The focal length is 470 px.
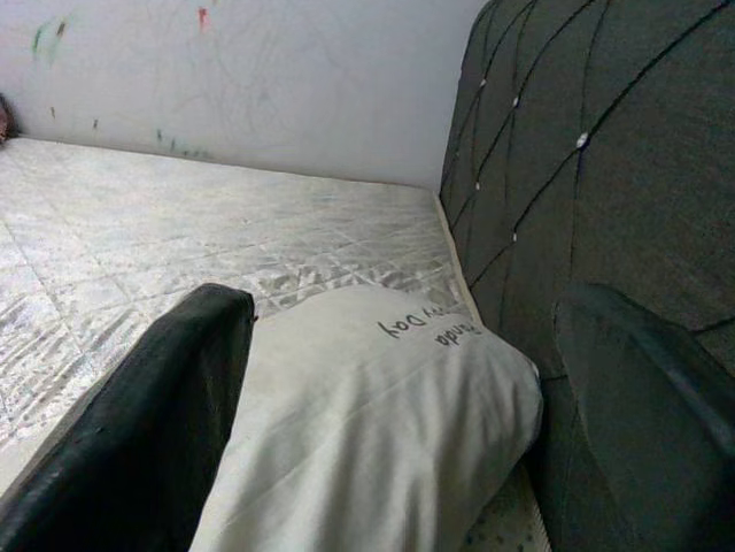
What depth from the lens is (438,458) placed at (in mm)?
354

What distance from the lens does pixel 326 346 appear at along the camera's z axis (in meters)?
0.419

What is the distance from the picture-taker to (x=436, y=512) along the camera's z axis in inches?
13.05

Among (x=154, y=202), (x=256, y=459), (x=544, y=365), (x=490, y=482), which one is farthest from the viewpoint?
(x=154, y=202)

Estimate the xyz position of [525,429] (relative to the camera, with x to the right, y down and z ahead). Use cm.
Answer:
(15.1, 15.4, 45.3)

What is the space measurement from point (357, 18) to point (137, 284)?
2.635 ft

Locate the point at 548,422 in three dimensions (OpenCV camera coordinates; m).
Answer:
(0.182, 0.155, 0.476)

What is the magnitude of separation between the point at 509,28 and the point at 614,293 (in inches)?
33.33

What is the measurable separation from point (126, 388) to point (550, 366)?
0.493 metres

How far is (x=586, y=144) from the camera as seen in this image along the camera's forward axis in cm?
47.9

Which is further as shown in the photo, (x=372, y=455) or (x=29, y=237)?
(x=29, y=237)

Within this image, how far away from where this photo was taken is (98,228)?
889 mm

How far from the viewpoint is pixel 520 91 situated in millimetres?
687

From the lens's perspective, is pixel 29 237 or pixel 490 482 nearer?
pixel 490 482

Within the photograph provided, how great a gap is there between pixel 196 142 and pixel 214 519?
118.1 cm

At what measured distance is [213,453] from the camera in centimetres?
8.2

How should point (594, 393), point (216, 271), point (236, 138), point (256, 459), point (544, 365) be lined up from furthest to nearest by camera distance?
point (236, 138)
point (216, 271)
point (544, 365)
point (256, 459)
point (594, 393)

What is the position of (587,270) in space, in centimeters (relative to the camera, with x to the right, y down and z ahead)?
(20.6, 0.1, 44.2)

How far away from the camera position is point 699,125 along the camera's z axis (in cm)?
32.5

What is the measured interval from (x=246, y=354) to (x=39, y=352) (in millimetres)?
632

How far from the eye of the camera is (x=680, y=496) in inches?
2.62

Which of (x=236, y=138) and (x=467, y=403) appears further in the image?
(x=236, y=138)

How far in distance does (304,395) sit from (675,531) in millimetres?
313
